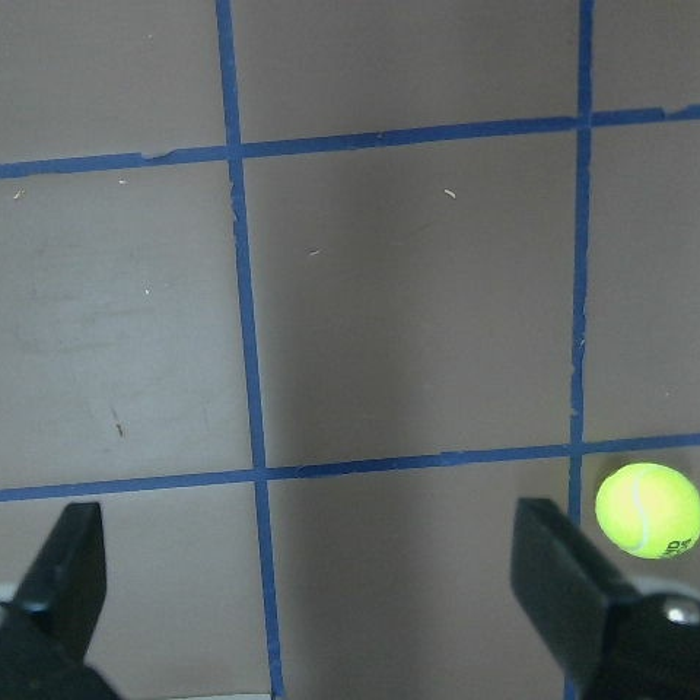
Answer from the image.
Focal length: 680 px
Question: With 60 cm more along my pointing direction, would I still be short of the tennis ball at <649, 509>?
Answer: No

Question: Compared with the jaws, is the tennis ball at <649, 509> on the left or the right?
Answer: right

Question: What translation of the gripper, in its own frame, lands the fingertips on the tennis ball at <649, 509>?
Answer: 25.0 cm to the right, 13.3 cm down, 29.0 cm forward

